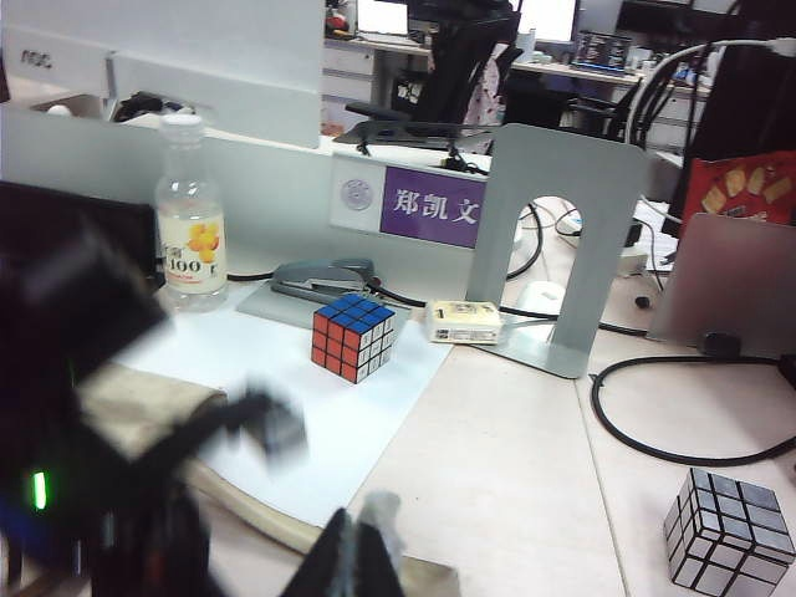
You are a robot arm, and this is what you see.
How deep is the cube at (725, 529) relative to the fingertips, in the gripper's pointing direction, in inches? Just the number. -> 6.7
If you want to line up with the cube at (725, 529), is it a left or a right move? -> right
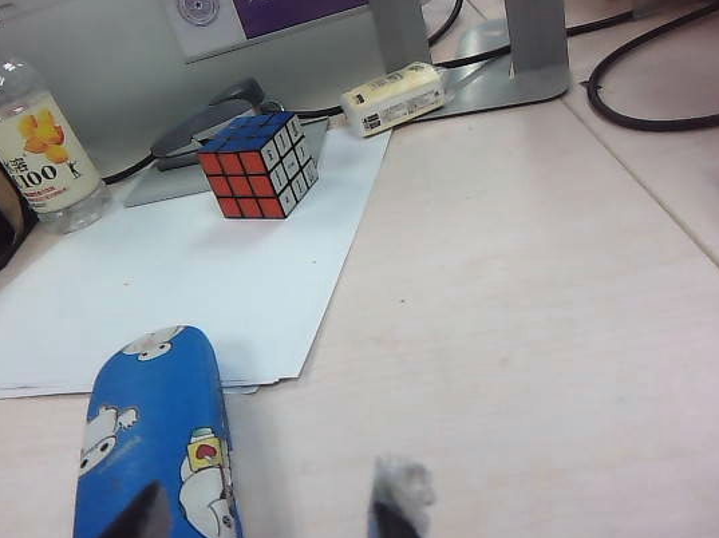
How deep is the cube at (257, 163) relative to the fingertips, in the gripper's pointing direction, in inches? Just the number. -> 12.8
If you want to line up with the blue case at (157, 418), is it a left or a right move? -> left
